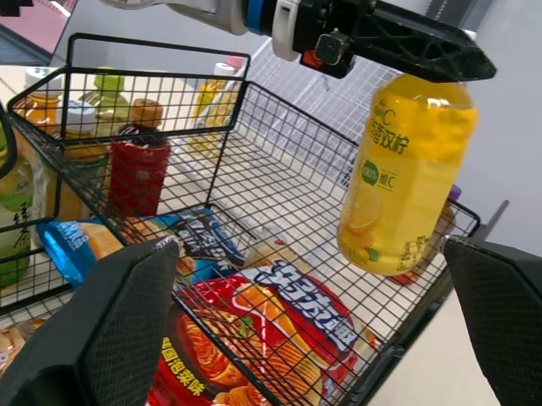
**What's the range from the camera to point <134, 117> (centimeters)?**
The depth of point <134, 117> is 37.6 centimetres.

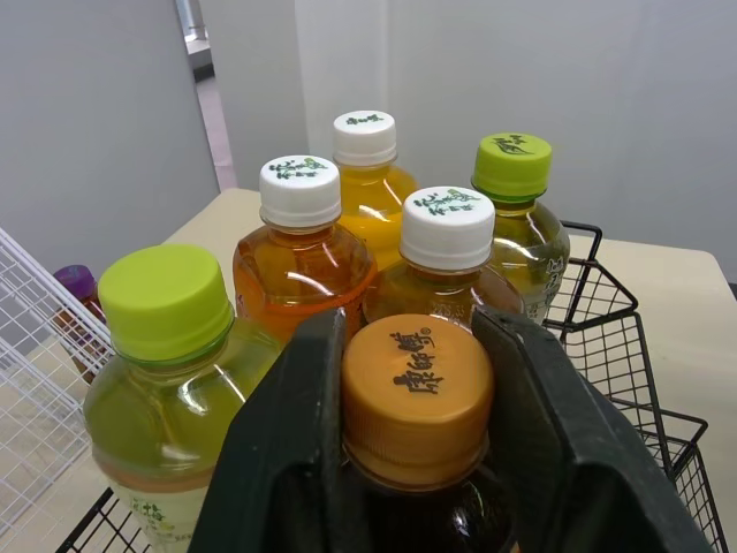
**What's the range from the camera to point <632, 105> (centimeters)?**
The depth of point <632, 105> is 88.7 centimetres.

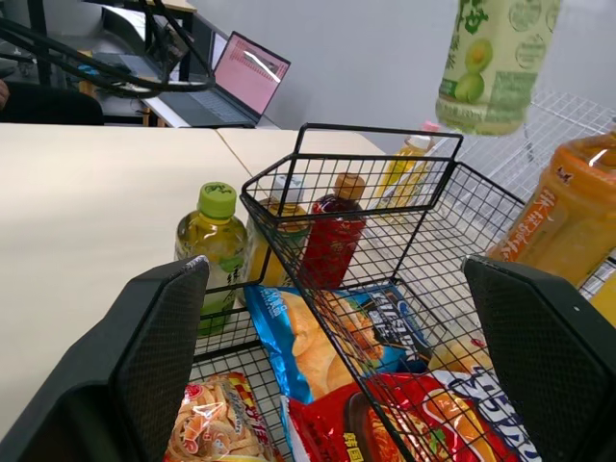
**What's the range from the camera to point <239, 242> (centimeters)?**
The depth of point <239, 242> is 31.4 centimetres.

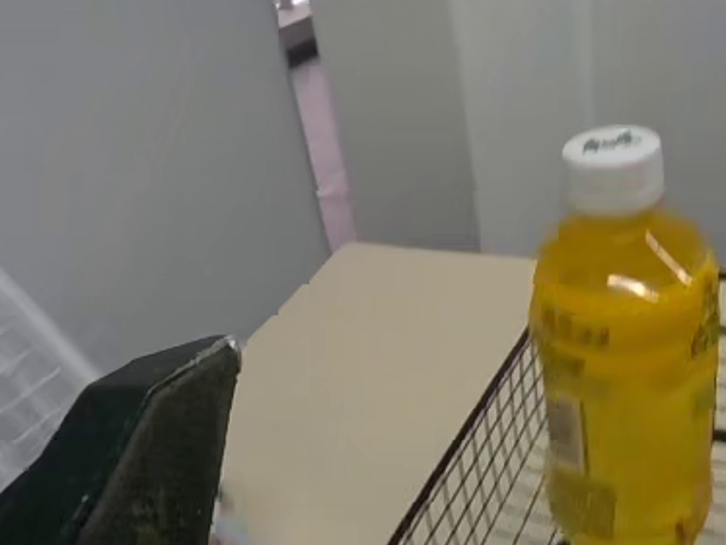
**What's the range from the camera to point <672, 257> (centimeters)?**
The depth of point <672, 257> is 21.7 centimetres.

